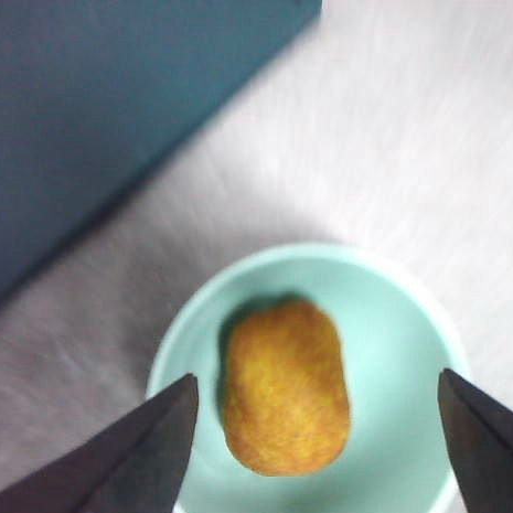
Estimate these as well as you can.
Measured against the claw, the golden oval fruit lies left.
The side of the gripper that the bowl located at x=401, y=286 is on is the right.
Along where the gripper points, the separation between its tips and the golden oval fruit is 62 mm.
